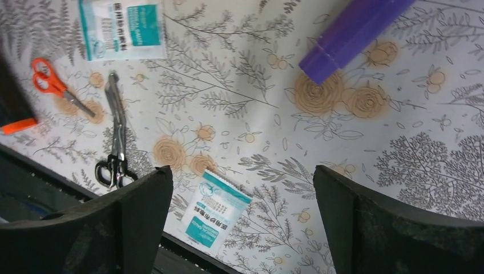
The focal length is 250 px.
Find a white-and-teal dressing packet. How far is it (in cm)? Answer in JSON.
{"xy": [121, 23], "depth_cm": 24.3}
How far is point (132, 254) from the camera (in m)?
0.10
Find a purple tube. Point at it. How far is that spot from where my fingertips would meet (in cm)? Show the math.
Where the fingertips would meet: pixel (243, 170), depth: about 14.9 cm
Purple tube: pixel (367, 16), depth: about 16.5 cm
Ahead = object depth - fingertip depth = 16.5 - 14.9 = 1.6 cm
Right of the fingertips: about 8.4 cm
Down from the fingertips: about -10.1 cm
Straight-line distance = sqrt(ahead^2 + right^2 + down^2) = sqrt(1.6^2 + 8.4^2 + (-10.1)^2) = 13.2 cm
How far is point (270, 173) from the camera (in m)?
0.25
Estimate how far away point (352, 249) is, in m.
0.10
